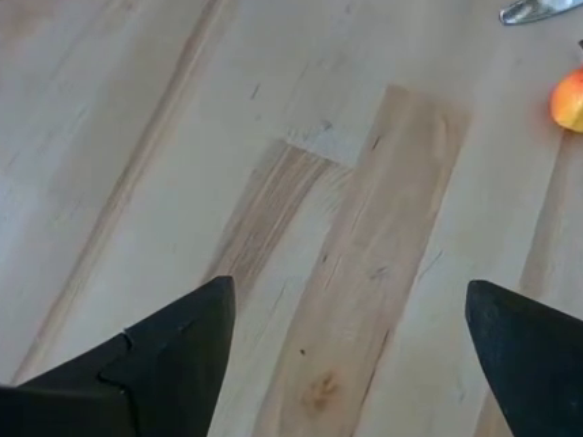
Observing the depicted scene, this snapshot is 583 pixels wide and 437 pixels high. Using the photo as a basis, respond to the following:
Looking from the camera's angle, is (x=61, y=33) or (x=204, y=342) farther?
(x=61, y=33)

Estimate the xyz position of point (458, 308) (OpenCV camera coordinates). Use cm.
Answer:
(7.3, 3.9, 18.8)

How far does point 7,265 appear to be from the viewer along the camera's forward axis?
20.2 cm

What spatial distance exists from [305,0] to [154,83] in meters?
0.088

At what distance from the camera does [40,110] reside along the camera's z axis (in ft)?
0.722

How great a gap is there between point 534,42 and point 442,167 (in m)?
0.085

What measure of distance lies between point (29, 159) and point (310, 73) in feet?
0.463

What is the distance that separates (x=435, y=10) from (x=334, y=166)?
0.330ft

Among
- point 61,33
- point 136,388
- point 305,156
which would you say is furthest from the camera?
point 61,33

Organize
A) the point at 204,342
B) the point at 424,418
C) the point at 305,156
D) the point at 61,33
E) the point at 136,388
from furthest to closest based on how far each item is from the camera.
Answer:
the point at 61,33 → the point at 305,156 → the point at 424,418 → the point at 204,342 → the point at 136,388

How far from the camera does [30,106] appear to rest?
221 mm

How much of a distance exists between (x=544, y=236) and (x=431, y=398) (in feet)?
0.289

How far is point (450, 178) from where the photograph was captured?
7.94 inches

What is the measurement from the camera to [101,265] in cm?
20.0

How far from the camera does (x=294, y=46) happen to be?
8.72 inches

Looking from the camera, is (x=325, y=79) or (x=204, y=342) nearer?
(x=204, y=342)

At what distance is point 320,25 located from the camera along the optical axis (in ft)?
0.735

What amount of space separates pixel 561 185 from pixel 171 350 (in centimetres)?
19.6

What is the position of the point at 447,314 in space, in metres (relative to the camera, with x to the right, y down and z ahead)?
(0.068, 0.042, 0.188)

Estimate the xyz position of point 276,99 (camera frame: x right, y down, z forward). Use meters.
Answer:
(-0.007, -0.058, 0.215)

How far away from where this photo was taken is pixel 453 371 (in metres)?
0.182

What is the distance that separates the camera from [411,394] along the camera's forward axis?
7.12 inches
